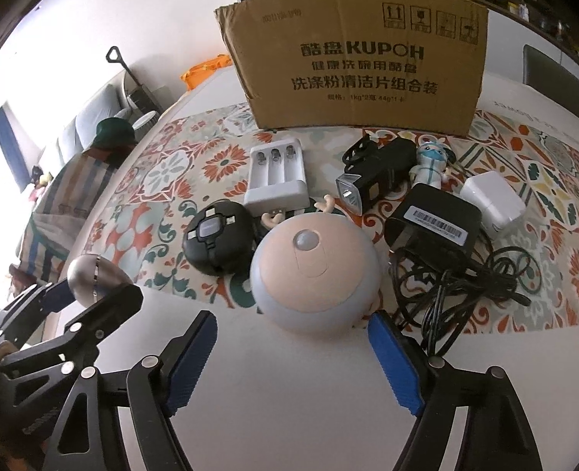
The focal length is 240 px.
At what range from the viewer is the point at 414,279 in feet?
0.418

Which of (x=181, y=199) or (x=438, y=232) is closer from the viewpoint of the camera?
(x=438, y=232)

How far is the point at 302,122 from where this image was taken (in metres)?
0.222

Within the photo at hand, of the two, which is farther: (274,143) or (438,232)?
(274,143)

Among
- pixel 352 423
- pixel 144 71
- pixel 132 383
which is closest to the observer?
pixel 132 383

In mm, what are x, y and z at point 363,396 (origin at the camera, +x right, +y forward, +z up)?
(39, 100, -83)

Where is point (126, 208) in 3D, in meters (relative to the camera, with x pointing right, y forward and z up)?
(-0.200, 0.242, 0.037)

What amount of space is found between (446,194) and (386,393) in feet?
0.396

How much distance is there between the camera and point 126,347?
0.142 metres

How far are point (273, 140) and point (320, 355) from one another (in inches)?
7.99

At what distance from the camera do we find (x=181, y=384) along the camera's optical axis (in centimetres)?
6.4

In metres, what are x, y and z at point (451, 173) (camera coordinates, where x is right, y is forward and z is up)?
(0.137, 0.164, 0.056)

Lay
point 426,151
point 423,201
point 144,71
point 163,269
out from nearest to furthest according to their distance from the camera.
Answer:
point 423,201, point 426,151, point 163,269, point 144,71

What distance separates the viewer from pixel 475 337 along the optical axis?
0.098 meters

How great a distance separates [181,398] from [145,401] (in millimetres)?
17

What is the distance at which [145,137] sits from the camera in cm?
34.8

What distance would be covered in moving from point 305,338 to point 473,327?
0.103 meters

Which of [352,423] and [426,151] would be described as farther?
[426,151]

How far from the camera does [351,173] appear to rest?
149mm

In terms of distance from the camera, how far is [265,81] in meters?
0.181

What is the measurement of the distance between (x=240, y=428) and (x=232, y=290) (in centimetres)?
8.9

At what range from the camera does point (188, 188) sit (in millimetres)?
223

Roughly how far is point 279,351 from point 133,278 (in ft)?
0.491
